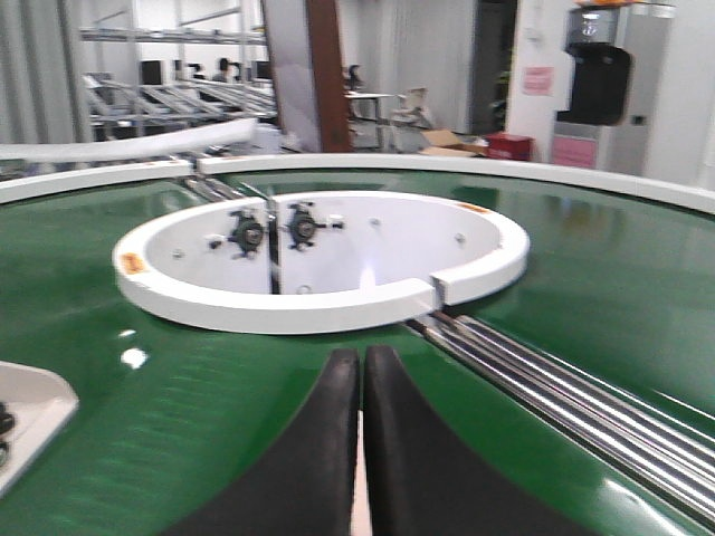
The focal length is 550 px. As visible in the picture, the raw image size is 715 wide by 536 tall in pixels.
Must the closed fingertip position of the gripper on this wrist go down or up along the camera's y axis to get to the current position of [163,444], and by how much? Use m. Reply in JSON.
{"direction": "down", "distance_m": 0.131}

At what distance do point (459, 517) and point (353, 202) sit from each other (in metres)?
1.106

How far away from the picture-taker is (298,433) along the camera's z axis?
0.082 metres

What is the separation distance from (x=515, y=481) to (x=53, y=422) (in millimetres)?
384

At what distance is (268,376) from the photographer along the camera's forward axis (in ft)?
1.806

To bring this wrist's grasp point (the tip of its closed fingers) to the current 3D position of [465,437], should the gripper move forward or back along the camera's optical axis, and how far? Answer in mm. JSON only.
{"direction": "forward", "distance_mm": 345}

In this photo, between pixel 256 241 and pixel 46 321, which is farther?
pixel 256 241

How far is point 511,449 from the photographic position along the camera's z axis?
44.9cm

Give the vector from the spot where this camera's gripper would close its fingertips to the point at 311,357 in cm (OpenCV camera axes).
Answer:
(-4.8, 8.6, 46.4)

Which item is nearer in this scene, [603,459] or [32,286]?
[603,459]

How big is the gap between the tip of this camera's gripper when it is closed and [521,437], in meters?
0.392

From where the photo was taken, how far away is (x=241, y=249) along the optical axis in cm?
107.8

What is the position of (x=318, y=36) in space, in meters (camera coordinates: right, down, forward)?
(-0.133, -0.754, 1.964)

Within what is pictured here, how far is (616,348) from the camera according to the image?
614mm

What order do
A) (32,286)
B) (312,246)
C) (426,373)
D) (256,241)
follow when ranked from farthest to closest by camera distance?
(312,246) → (256,241) → (32,286) → (426,373)

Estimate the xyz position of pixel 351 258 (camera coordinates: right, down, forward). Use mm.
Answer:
(-11, 21, 1175)

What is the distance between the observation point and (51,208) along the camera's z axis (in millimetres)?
1192

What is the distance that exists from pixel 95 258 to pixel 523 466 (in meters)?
0.725

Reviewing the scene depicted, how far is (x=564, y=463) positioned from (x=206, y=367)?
0.346 meters

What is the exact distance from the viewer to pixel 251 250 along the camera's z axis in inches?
42.88

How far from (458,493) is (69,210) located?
4.207 ft

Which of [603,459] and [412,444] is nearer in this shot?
[412,444]

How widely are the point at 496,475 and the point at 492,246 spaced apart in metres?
0.860

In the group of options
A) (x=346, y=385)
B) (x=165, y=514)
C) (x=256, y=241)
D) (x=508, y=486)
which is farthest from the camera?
(x=256, y=241)

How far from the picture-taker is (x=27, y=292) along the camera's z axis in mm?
755

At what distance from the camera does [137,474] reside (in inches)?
16.66

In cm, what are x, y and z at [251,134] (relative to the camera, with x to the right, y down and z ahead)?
(-36.9, -40.3, 194.8)
